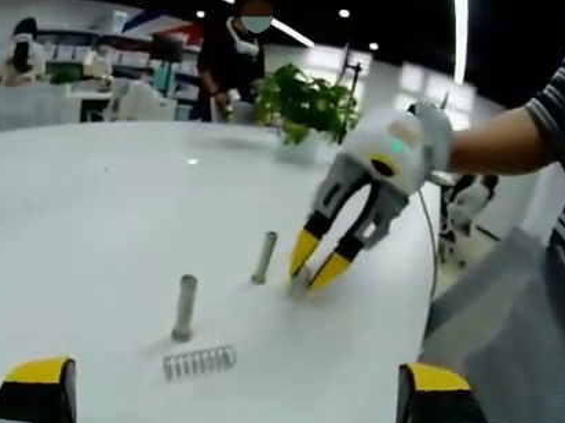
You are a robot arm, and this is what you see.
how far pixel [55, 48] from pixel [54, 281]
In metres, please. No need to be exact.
4.91

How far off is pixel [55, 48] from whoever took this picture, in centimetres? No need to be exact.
292

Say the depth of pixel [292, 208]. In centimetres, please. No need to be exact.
55

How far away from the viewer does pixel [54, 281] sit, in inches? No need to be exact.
8

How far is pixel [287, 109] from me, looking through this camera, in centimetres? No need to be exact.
92

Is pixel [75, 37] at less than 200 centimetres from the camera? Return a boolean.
False

